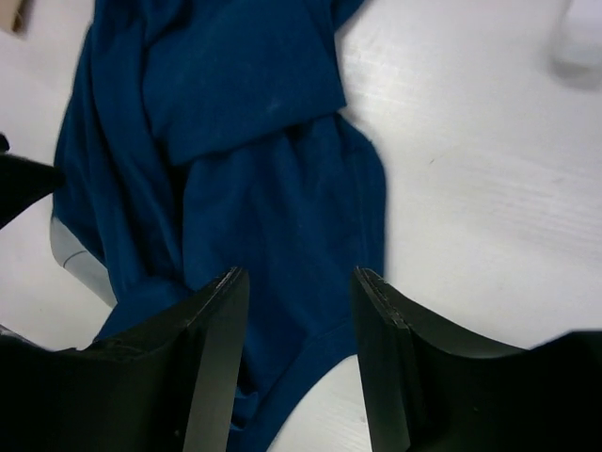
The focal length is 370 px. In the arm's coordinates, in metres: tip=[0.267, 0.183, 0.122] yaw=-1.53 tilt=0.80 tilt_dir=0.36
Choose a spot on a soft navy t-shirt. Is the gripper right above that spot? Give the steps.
Soft navy t-shirt: pixel (210, 157)
Where the gripper would land: (351, 238)
Offset right in the image ≈ -0.102 m
Offset up in the image ≈ 0.057 m
Image right, in the arm's axes = (cos(yaw), sin(yaw)) = (cos(-1.53), sin(-1.53)) = (0.041, -0.999)
Image up, in the arm's axes = (-sin(yaw), cos(yaw)) = (0.999, 0.041)
Move = offset right · image right + offset up · image up = -0.102 · (0.041, -0.999) + 0.057 · (0.999, 0.041) = (0.053, 0.104) m
New position = tip + move = (0.267, 0.183) + (0.053, 0.104) = (0.320, 0.287) m
Length of the move = √(0.053² + 0.104²) = 0.117 m
Lined up (within 0.02 m)? 0.117 ≥ 0.02, so no
